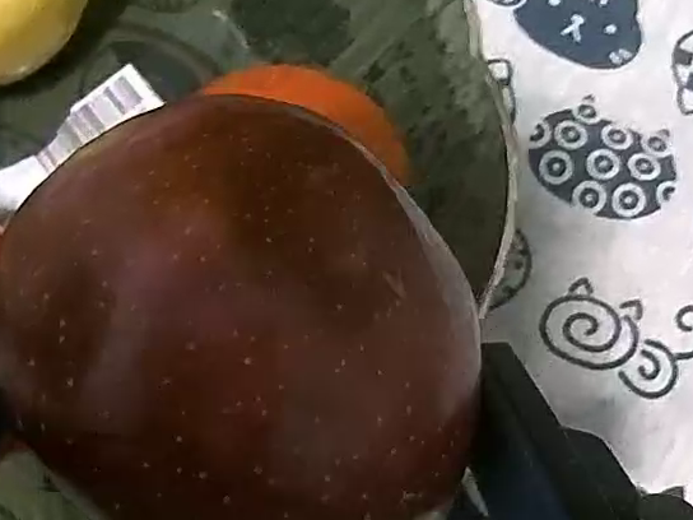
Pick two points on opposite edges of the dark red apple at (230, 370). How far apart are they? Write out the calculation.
Real size ≈ 5.9 cm
Edges: (91, 510), (408, 193)
Apparent size = sqrt((408 - 91)^2 + (510 - 193)^2) = 448 px
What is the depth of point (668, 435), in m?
0.163
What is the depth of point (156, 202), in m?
0.094
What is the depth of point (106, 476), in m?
0.090
